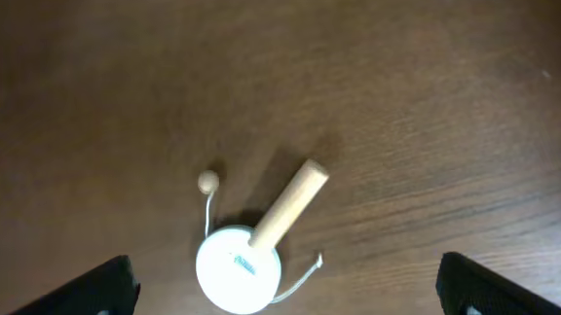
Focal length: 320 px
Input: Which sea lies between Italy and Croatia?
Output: The Adriatic Sea
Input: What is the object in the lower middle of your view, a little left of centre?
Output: It looks like a small pellet drum with a round white head, a short handle and beads on strings.
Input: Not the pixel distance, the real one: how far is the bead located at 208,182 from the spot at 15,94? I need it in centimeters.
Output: 15.5
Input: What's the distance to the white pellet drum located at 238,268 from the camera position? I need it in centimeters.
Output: 18.2
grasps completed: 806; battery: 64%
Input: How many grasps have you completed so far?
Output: I have completed 806 grasps.
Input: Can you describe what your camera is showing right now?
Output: A small round white toy with a pale stick handle and two strings lies on a dark brown surface, with dark gripper tips at the bottom corners of the view.
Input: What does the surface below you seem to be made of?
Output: It seems to be made of dark brown wood.
